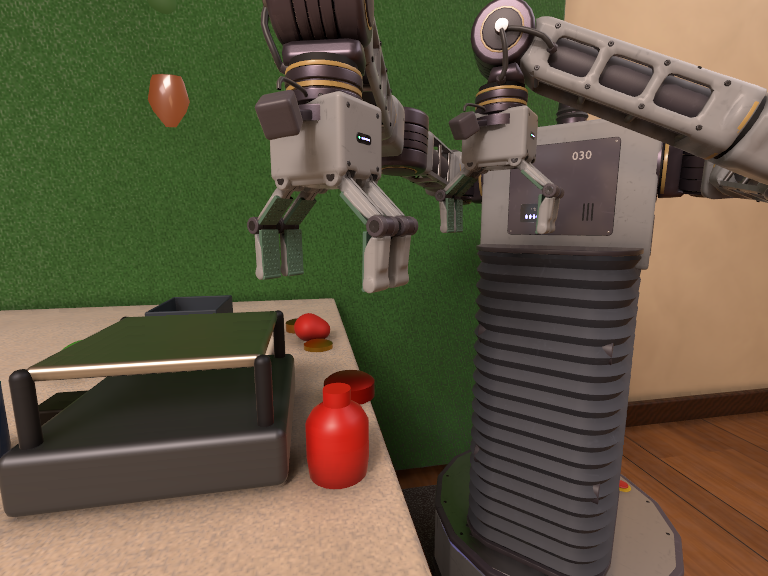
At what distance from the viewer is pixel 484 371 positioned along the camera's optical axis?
0.85m

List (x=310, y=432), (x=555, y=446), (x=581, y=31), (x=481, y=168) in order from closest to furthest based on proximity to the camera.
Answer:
(x=310, y=432)
(x=581, y=31)
(x=481, y=168)
(x=555, y=446)

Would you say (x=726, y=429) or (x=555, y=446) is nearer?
(x=555, y=446)

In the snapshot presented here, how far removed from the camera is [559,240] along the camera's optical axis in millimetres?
839

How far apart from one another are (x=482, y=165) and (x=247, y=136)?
97.3cm

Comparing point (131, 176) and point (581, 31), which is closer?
point (581, 31)

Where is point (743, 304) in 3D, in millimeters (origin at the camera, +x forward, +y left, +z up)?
(2018, -1858, -85)

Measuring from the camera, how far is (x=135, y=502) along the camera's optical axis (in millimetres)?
355

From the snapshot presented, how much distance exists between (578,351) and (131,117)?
1347 millimetres

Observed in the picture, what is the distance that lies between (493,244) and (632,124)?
445 mm

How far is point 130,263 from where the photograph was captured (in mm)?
1219

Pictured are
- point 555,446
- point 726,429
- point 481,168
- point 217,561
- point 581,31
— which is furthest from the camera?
point 726,429

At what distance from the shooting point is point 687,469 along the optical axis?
5.246 feet

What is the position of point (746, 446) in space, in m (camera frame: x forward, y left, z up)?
(1.763, -1.637, -0.716)

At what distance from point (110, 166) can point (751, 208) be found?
9.010ft

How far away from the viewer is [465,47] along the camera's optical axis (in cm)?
130.8

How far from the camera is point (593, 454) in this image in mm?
765

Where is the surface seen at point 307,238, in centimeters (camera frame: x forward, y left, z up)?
(130.9, 25.6, 16.6)

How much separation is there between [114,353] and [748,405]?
2.80 metres

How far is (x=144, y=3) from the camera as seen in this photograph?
1120 millimetres

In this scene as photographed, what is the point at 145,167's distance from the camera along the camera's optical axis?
3.890ft

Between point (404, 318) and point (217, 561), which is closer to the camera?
point (217, 561)

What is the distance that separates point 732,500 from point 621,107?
5.627ft
